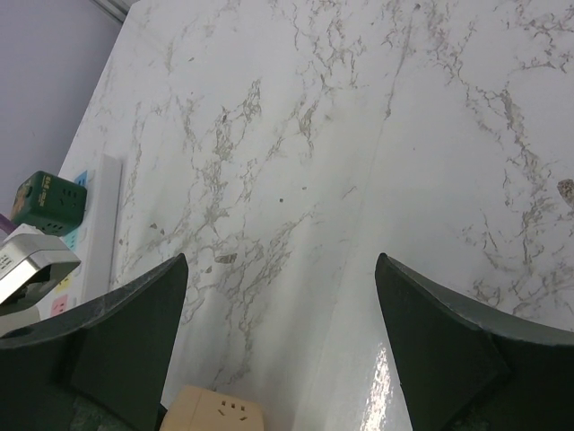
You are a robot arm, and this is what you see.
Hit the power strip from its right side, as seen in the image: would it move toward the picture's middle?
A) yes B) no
B

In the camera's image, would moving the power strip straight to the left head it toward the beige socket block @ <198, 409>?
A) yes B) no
B

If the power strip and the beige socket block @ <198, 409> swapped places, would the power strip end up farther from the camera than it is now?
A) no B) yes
A

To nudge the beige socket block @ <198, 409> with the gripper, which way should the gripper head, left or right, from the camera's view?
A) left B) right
A

